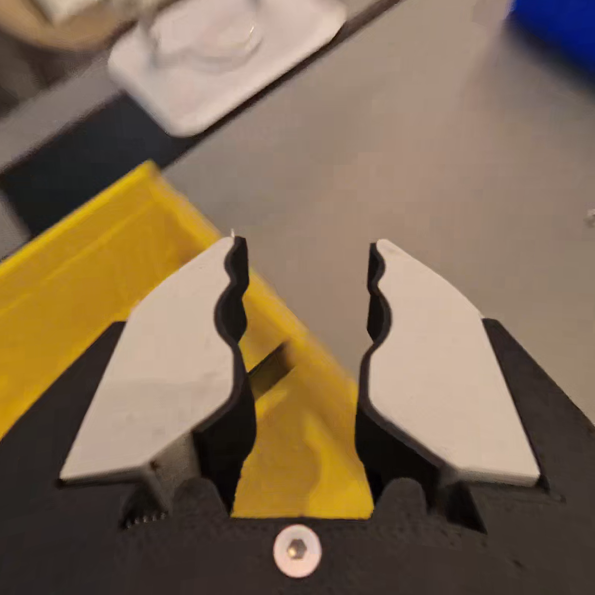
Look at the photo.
### Give the depth of the spot at pixel (264, 183) relative to the camera.
0.364 m.

### Give the depth of the spot at pixel (496, 392) relative to the camera.
0.075 m.

### Give the depth of the spot at pixel (87, 187) relative to the camera.
0.384 m.

### Give the depth of the spot at pixel (156, 55) relative to the camera.
0.418 m.

### Give the depth of the spot at pixel (66, 343) relative to the camera.
0.324 m.

### Give the depth of the spot at pixel (19, 90) relative to the camera.
1.453 m.

### The spot at pixel (96, 227) — depth?
0.262 m.

### what is distance between the spot at pixel (66, 343) and the spot at pixel (19, 90)
1.611 m.

